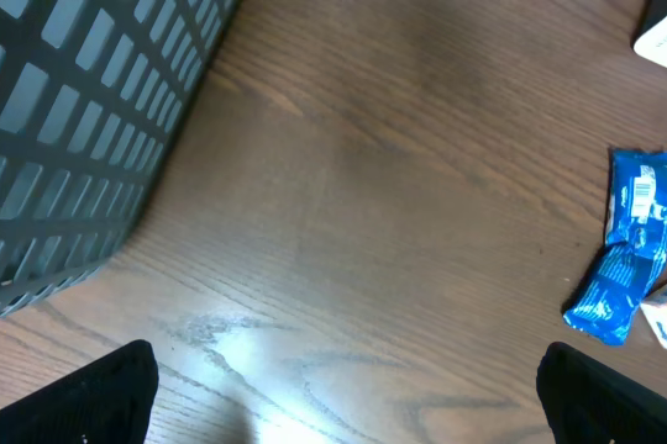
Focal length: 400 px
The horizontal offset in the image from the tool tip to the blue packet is 26.8 cm right.
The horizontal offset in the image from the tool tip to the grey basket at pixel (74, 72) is 11.9 cm left.
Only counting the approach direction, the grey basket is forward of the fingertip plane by 11.7 cm.
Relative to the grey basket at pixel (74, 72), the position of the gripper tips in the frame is lower.
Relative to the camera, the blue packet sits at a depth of 37.0 cm.
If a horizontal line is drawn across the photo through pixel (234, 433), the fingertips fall above it.
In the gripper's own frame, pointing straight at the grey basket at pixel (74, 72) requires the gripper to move up.
